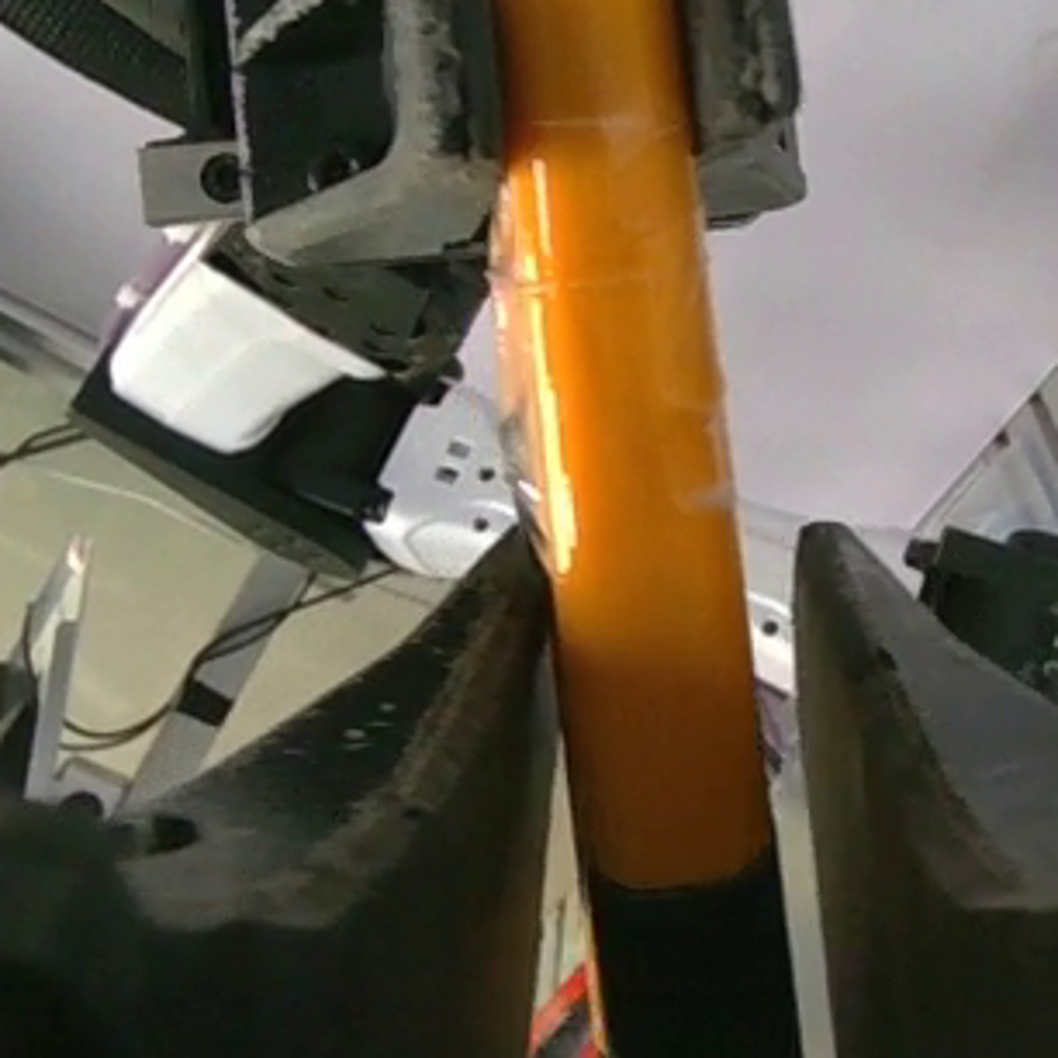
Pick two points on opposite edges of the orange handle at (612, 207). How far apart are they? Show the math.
True size ≈ 1.4 cm
Endpoints: (500, 220), (696, 198)
Size in the image = √((696 - 500)² + (220 - 198)²) = 197 px
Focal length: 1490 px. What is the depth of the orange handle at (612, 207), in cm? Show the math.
Depth = focal length · true size / size in the image = 1490 · 1.4 / 197 = 10.6 cm
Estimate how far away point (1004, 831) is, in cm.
7.3
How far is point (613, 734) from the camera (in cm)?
11.1
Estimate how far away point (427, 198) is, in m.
0.12
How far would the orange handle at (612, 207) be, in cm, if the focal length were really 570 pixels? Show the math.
Depth = focal length · true size / size in the image = 570 · 1.4 / 197 = 4.1 cm
